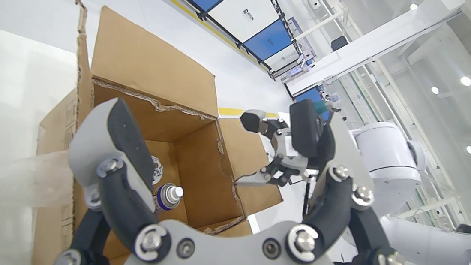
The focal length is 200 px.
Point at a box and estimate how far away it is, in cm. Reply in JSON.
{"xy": [170, 94], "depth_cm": 38.8}
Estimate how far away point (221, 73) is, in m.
2.881
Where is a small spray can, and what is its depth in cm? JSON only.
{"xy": [168, 196], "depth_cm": 34.5}
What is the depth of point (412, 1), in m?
5.247
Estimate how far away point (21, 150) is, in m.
0.288
